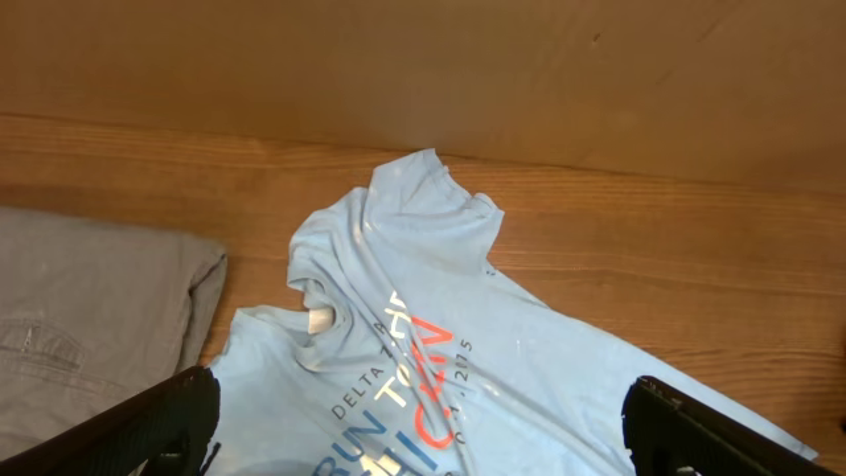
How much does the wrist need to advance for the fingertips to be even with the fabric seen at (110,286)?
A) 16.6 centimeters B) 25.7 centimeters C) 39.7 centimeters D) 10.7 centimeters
B
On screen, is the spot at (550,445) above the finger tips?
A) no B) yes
A
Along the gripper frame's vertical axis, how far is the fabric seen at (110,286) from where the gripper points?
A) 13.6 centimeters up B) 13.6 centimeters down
B
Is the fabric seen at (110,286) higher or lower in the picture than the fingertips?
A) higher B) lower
A
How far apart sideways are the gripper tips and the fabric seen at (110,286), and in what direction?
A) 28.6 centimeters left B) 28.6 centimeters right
A
